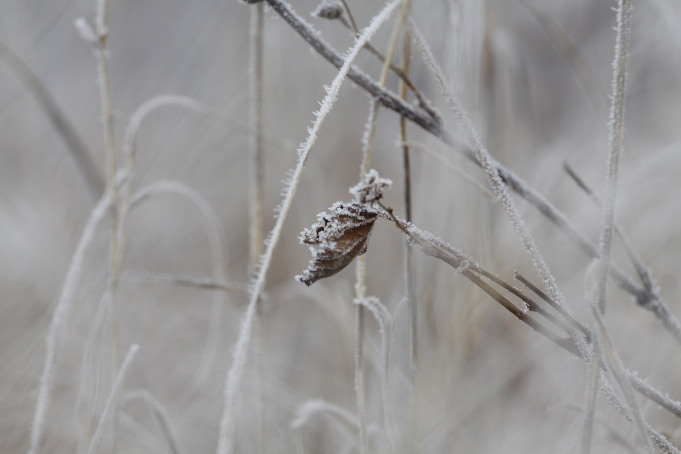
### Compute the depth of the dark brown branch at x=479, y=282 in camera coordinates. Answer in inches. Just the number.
5.3

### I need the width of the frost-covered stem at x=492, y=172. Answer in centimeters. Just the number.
0.3

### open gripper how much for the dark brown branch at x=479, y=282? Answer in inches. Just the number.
0.2

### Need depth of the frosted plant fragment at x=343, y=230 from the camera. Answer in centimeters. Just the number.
12.6

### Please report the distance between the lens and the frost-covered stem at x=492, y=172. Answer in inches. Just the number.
5.7

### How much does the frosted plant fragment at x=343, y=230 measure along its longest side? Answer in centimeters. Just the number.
3.3

